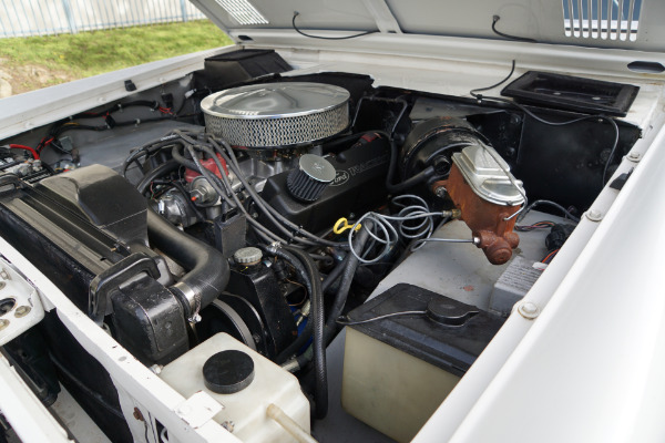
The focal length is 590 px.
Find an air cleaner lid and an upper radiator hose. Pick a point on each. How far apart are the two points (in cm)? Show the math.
Air cleaner lid: pixel (275, 100), depth ≈ 142.4 cm
Upper radiator hose: pixel (192, 260), depth ≈ 107.3 cm
Difference across the image ≈ 38.2 cm
Depth difference = 142.4 - 107.3 = 35.1 cm
Distance = √(difference across the image² + depth difference²) = √(38.2² + 35.1²) = 51.9 cm
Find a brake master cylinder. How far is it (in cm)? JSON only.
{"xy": [487, 198], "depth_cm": 110.3}
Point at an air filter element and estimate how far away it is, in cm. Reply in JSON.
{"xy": [277, 114], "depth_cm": 128.8}
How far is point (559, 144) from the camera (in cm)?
139.5
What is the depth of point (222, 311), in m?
1.126
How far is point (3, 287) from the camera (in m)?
0.968
